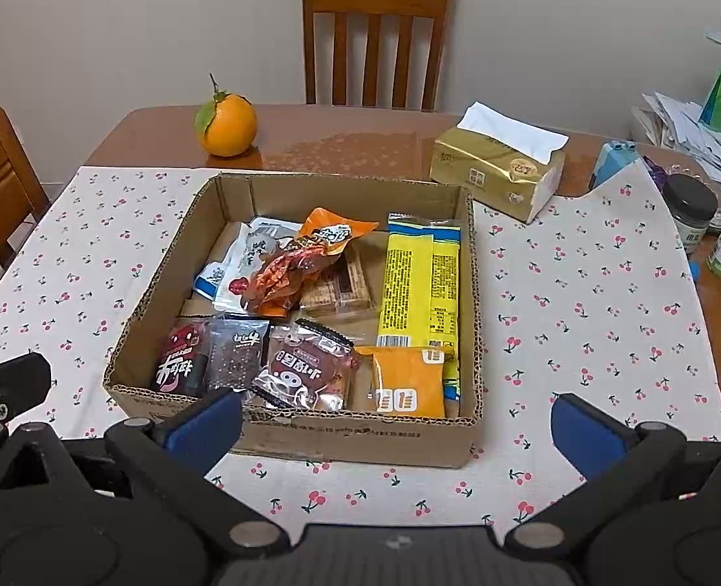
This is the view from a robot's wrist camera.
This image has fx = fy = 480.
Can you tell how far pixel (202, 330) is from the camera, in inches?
14.3 inches
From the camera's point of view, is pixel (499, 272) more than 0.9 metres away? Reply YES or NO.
NO
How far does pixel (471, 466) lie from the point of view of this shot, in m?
0.335 metres
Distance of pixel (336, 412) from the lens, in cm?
27.7 centimetres
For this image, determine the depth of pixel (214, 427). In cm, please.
11.5 centimetres
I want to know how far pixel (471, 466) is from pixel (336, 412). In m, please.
0.126 metres
